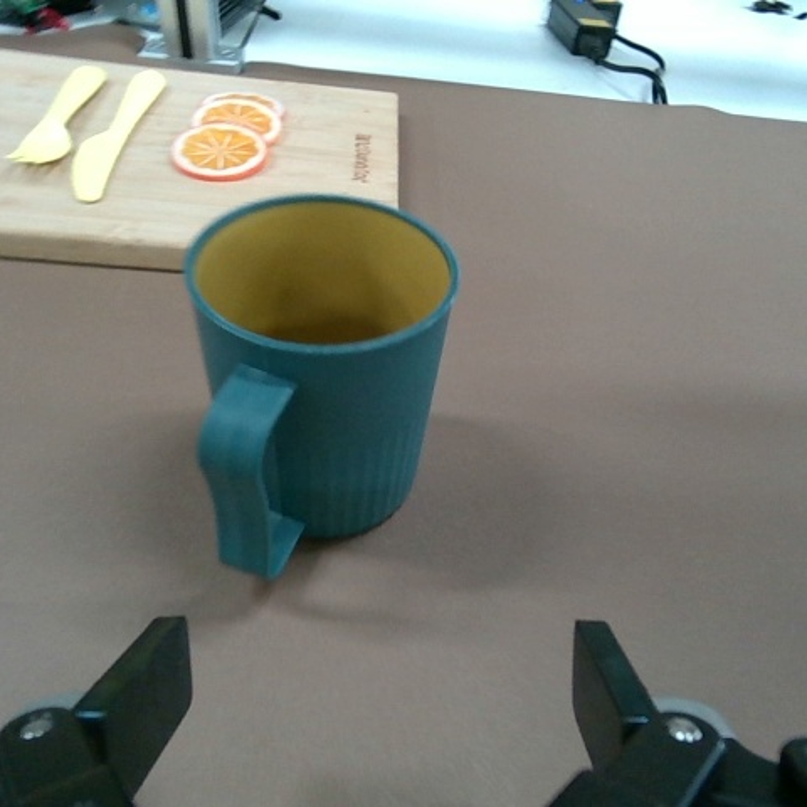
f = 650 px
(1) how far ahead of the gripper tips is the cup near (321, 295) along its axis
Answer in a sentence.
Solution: The forward offset of the cup from the gripper's fingertips along the tool axis is 8.2 centimetres.
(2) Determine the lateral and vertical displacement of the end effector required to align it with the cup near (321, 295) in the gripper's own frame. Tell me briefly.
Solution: Shift 2.6 centimetres left and 9.8 centimetres up.
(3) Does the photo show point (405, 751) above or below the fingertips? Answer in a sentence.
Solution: In the photo, point (405, 751) is below the fingertips.
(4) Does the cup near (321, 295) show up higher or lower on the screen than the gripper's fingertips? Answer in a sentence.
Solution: The cup near (321, 295) is higher in the image.
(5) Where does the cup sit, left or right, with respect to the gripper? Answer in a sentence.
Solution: To grasp the cup, the jaws have to slide left.
